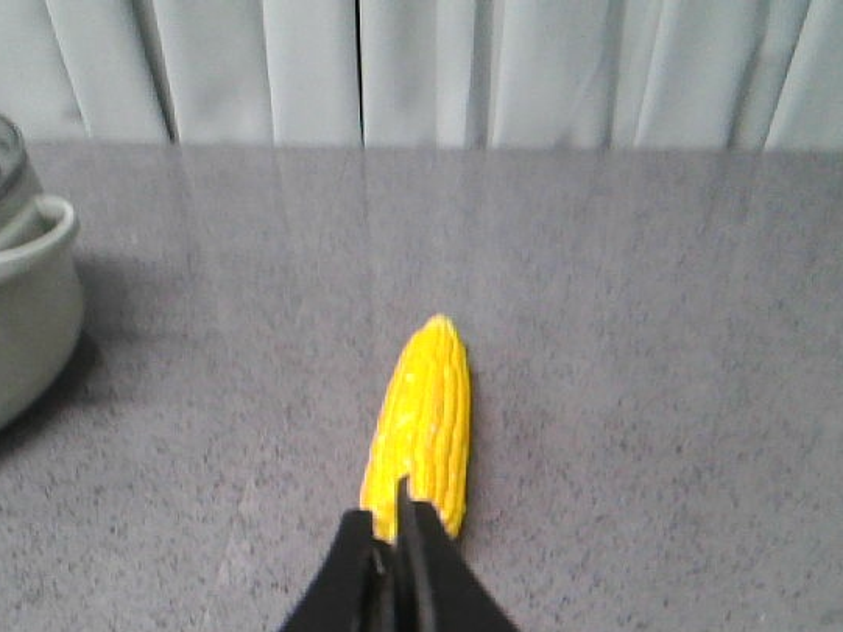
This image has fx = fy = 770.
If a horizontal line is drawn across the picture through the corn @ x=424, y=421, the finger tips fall below it.
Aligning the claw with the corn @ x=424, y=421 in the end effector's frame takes 0.019 m to the right and 0.097 m down.
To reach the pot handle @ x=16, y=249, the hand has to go left.
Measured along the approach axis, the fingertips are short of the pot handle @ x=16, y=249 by 0.277 m.
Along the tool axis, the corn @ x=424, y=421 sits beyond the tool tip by 0.254 m.
